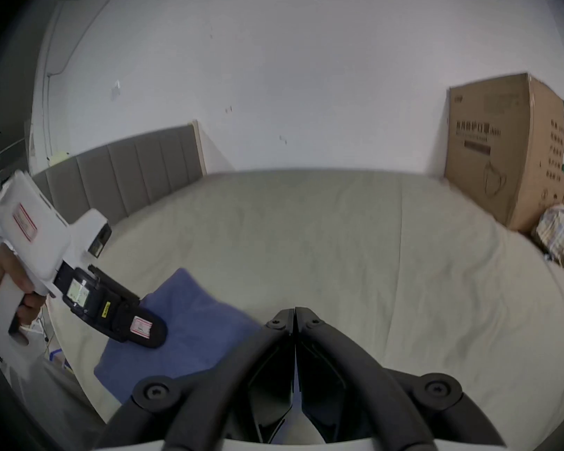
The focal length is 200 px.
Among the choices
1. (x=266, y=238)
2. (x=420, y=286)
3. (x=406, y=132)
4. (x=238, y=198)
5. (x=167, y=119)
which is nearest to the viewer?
(x=420, y=286)

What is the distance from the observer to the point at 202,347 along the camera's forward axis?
217mm

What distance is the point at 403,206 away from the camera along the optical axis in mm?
501

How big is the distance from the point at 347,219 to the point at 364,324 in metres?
0.292

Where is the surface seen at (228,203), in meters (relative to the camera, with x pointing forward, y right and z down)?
(0.671, -0.185, -0.077)

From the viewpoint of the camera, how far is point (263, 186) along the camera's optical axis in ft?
2.590

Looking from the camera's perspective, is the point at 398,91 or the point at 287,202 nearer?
the point at 287,202

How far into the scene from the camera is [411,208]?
486 millimetres

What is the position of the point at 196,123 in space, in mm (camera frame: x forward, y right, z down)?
(1114, -565, -658)

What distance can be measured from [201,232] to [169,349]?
1.082ft

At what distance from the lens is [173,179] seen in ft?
3.549

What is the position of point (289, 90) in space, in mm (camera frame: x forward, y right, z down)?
(897, 26, -716)

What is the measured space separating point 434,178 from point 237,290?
96.0cm

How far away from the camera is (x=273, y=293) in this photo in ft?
0.992

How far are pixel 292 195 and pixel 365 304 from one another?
0.471 m

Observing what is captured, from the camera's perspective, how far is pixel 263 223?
50.6cm

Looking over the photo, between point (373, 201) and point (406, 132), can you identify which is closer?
point (373, 201)

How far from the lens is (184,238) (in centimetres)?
48.9

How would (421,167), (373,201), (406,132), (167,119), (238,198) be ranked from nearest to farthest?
(373,201) → (238,198) → (406,132) → (421,167) → (167,119)

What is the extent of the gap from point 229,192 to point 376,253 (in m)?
0.624

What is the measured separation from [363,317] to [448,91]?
3.917 ft

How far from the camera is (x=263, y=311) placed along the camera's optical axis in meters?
0.273

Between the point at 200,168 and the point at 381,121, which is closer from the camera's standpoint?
the point at 381,121
